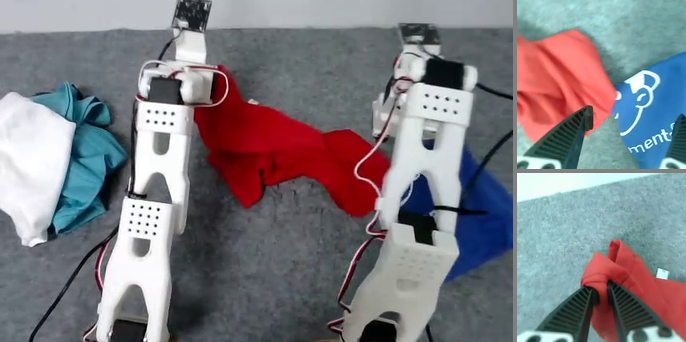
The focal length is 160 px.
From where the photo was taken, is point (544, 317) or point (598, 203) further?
point (598, 203)

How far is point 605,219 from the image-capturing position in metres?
0.232

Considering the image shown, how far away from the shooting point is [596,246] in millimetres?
221

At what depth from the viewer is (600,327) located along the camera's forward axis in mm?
141

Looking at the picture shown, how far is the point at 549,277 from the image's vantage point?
0.214 meters

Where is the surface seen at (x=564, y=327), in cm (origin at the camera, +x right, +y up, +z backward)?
(-1.9, -3.6, -8.2)

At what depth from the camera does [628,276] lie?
0.467 feet

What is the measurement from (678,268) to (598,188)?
0.168 m

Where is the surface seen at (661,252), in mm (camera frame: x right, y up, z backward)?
(80, 7, -208)

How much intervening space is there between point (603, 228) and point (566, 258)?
0.221 feet

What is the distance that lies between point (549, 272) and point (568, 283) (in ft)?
0.099

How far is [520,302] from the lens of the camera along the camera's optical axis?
20.8 centimetres

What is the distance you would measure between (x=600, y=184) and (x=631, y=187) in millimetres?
49

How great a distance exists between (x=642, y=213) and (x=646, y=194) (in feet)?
0.113

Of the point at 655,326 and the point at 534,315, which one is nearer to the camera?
the point at 655,326

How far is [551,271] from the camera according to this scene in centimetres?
21.6

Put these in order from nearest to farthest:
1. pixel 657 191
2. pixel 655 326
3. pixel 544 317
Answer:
1. pixel 655 326
2. pixel 544 317
3. pixel 657 191

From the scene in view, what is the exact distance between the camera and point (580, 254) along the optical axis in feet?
0.721

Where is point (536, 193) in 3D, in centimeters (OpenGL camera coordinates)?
(-9.9, 9.9, -25.1)

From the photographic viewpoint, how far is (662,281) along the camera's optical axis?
0.589 feet

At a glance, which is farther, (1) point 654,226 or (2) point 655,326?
(1) point 654,226

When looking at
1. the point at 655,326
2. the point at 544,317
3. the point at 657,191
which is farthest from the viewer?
the point at 657,191

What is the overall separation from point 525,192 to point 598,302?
214 mm
